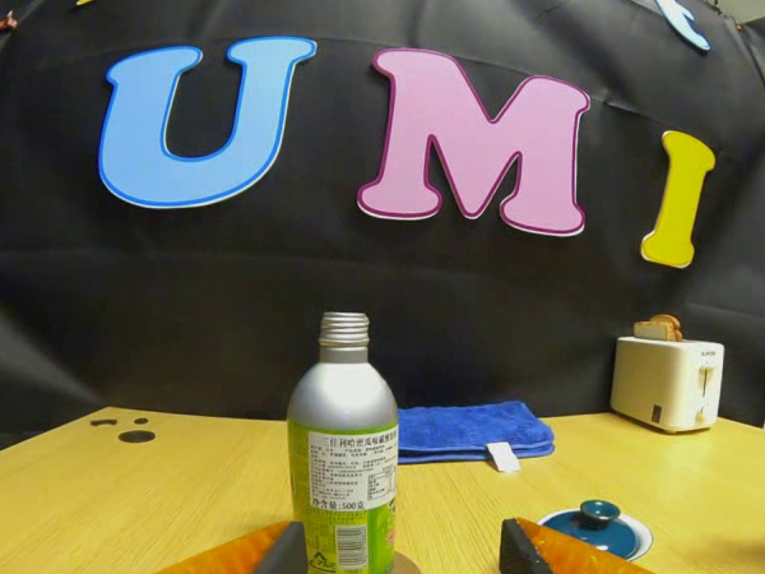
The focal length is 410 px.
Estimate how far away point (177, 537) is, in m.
0.260
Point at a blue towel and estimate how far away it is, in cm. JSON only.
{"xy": [448, 435], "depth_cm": 52.5}
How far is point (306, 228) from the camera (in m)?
0.556
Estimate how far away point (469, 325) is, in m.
0.626
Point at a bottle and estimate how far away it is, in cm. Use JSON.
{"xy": [339, 410], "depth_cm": 21.2}
